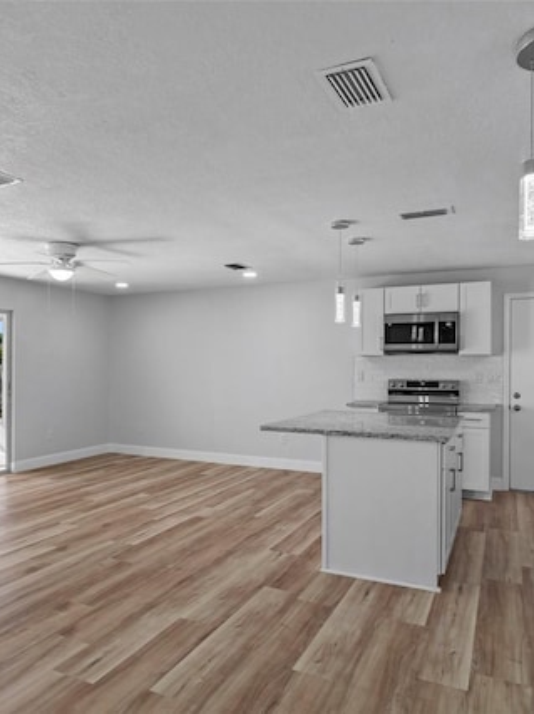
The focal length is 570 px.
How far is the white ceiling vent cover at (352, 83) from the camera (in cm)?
213.7
